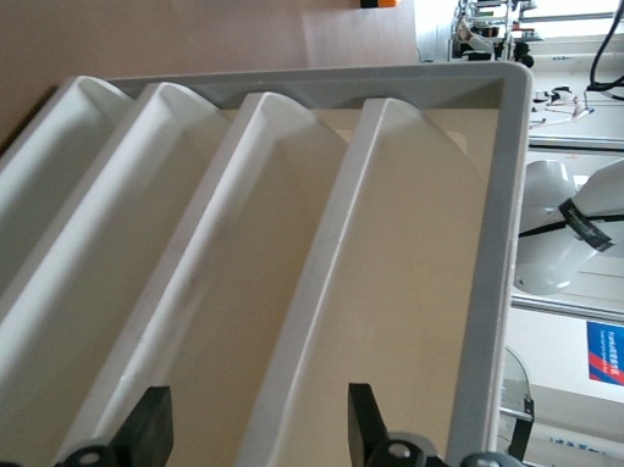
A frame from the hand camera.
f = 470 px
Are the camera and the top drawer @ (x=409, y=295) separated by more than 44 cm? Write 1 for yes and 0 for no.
0
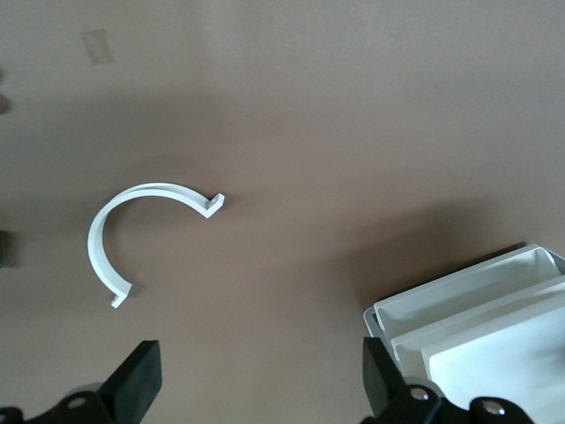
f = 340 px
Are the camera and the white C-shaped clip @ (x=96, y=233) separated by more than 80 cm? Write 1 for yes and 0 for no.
0
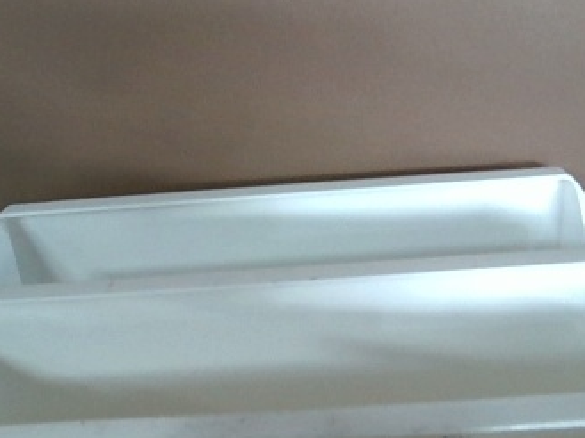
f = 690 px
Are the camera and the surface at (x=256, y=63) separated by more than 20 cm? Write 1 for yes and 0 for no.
1
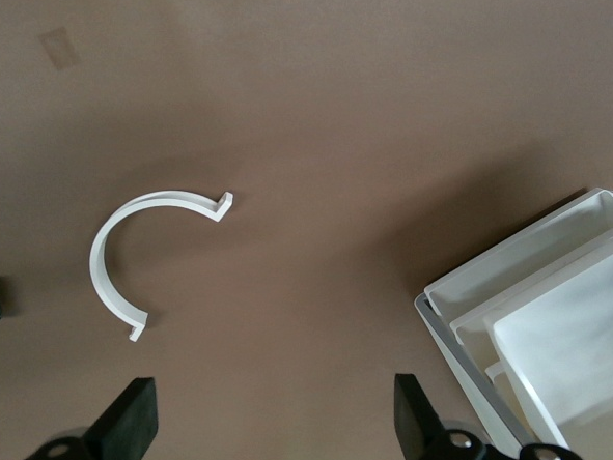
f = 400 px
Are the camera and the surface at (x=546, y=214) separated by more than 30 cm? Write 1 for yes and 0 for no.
1
